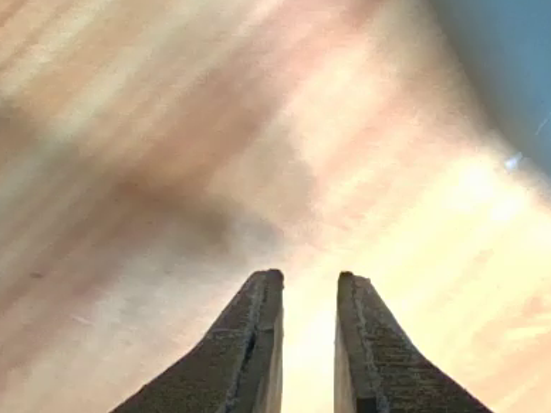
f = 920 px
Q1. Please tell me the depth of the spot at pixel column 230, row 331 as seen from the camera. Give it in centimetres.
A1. Around 11.6 centimetres.

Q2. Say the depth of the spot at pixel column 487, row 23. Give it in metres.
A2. 0.125 metres or so.

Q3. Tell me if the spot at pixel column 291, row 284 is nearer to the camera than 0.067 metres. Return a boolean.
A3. False

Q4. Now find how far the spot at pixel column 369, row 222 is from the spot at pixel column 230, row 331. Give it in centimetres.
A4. Roughly 5.6 centimetres.

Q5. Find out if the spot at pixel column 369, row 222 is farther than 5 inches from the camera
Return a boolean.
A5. True

